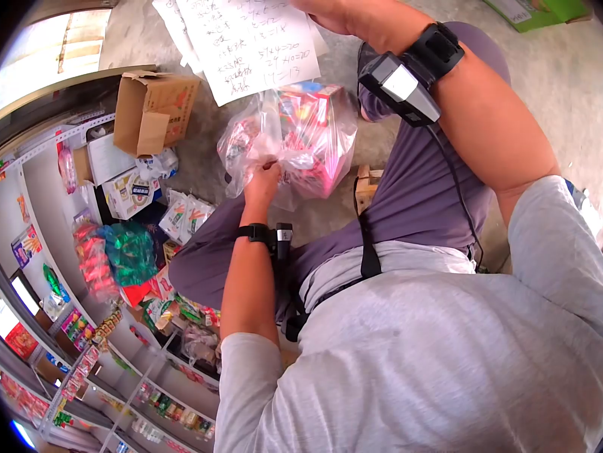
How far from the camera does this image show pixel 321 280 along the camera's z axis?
36.3 cm

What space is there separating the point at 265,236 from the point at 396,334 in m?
0.279

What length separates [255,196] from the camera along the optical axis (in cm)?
45.3

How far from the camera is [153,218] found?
3.480 ft

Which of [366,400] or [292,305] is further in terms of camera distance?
[292,305]

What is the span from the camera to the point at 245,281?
340 millimetres

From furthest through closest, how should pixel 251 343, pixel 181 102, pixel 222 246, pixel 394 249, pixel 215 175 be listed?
1. pixel 215 175
2. pixel 181 102
3. pixel 222 246
4. pixel 394 249
5. pixel 251 343

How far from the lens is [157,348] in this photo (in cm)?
190.9

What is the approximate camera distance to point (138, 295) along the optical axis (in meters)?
1.217

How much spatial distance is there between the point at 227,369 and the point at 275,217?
2.429 ft

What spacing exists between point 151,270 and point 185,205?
456mm

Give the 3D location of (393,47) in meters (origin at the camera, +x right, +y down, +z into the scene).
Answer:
(0.072, -0.148, 0.138)

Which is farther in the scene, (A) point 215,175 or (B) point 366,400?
(A) point 215,175

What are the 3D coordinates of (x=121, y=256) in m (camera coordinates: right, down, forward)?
(-0.892, 0.136, 0.889)

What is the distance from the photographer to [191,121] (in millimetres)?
856

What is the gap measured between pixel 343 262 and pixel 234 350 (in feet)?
0.659

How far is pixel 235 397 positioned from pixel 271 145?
0.522 m

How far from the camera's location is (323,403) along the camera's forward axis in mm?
154

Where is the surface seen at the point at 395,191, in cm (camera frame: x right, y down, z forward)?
(13.3, -5.1, 31.1)

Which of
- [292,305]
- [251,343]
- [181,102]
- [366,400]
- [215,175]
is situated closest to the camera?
[366,400]

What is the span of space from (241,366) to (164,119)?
77.6cm

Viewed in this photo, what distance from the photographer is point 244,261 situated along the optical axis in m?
0.361
